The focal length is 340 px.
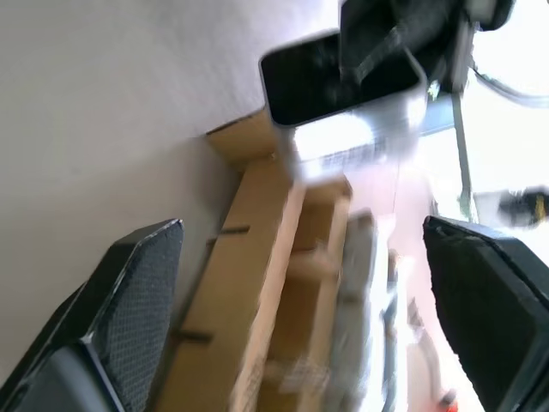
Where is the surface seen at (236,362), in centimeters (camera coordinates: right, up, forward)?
(-1.1, -5.2, 11.2)

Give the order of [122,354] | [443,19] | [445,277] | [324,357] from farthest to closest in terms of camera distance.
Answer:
[324,357], [443,19], [445,277], [122,354]

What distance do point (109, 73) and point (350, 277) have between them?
152 mm

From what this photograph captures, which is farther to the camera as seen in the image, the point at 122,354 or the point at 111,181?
the point at 111,181

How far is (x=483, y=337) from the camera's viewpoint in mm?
68

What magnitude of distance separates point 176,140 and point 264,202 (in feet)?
0.162

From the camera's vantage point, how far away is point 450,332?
8.0 cm

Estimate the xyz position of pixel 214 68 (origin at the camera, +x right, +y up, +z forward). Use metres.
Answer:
(-0.030, 0.075, 0.185)

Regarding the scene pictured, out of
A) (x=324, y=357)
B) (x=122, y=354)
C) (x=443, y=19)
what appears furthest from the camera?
(x=324, y=357)

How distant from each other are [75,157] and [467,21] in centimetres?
15.3

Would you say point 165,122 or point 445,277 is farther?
point 165,122

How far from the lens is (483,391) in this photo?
6.8 cm

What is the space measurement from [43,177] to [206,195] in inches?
2.76

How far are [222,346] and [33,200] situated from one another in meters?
0.078

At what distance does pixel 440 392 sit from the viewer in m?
0.408

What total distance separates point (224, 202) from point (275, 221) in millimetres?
37

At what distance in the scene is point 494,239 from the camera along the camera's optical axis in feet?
0.235

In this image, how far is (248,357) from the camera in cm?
11.6

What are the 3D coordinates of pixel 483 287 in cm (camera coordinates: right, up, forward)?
(4.3, -1.7, 6.8)

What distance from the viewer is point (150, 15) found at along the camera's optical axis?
155mm

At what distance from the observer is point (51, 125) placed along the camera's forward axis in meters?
0.112

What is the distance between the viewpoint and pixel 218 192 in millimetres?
170

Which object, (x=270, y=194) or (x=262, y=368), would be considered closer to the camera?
(x=262, y=368)
